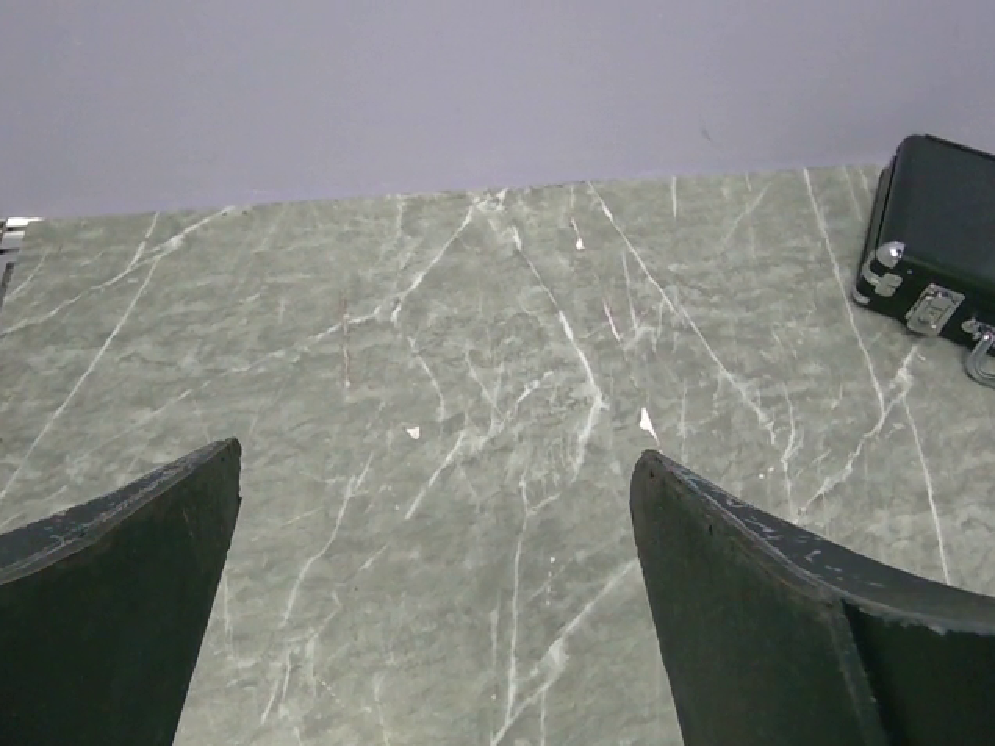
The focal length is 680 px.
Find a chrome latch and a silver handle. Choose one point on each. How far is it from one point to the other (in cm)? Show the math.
Chrome latch: pixel (939, 301), depth ≈ 55.2 cm
Silver handle: pixel (991, 337), depth ≈ 54.7 cm
Gap across the image ≈ 4.9 cm
Depth gap = 55.2 - 54.7 = 0.5 cm
Distance = √(gap across the image² + depth gap²) = √(4.9² + 0.5²) = 4.9 cm
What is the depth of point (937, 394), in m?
0.55
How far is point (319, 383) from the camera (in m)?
0.53
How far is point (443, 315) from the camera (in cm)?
57.2
